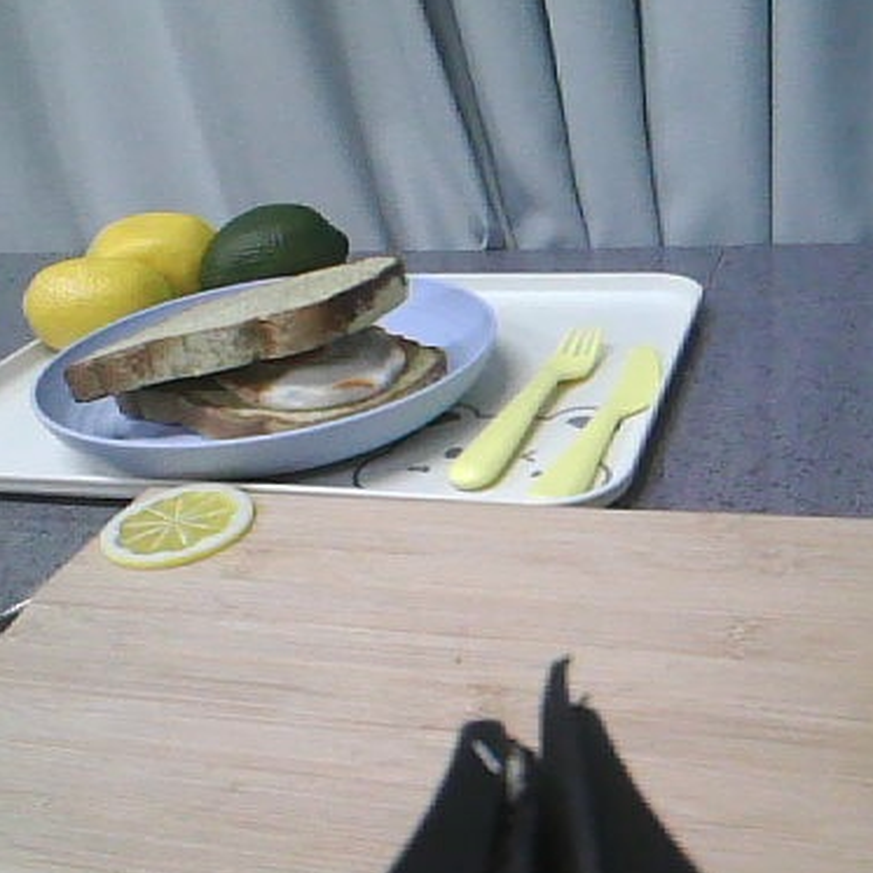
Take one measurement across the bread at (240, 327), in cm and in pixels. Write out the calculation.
Physical size ≈ 16.2 cm
Opposite edges: (67, 368), (406, 288)
Apparent size = √((406 - 67)² + (368 - 288)²) = 348 px
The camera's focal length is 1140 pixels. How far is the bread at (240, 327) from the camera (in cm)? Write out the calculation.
Distance from the camera = focal length × physical size / apparent size = 1140 × 16.2 / 348 = 53.1 cm
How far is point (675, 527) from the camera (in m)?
0.41
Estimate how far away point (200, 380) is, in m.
0.52
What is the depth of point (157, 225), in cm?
70.9
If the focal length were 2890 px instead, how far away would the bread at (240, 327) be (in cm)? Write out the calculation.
Distance from the camera = focal length × physical size / apparent size = 2890 × 16.2 / 348 = 134.5 cm
